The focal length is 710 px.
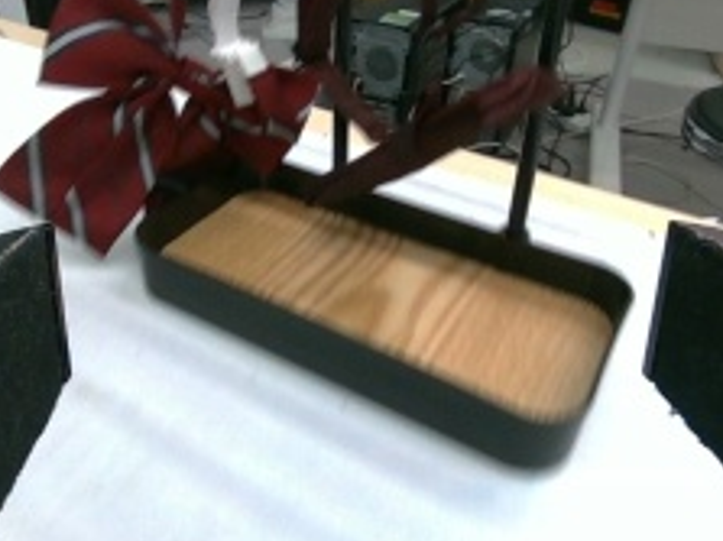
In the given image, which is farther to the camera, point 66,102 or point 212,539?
point 66,102

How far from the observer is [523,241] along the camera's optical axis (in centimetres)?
32.0

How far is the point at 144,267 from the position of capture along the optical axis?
1.001 ft

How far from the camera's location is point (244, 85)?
29.0cm

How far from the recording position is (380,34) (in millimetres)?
1516

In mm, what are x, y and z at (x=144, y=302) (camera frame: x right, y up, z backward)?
(-99, -15, -312)

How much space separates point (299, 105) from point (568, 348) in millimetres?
151

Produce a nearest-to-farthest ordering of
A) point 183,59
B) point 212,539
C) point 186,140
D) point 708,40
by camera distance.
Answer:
point 212,539, point 183,59, point 186,140, point 708,40

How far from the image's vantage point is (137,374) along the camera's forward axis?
27.8cm

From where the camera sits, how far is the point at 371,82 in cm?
160.0

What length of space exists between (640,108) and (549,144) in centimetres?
41.0

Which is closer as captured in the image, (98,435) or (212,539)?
(212,539)

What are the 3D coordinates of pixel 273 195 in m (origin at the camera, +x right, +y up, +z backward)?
(-0.047, 0.040, -0.372)

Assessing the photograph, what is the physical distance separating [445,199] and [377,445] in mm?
180

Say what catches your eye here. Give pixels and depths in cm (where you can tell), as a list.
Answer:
- tray (374,283): 32.1 cm
- bow tie (131,137)

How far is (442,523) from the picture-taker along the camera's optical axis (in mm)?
238

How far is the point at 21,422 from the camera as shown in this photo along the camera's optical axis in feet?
0.27

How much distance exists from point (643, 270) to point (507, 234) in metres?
0.08
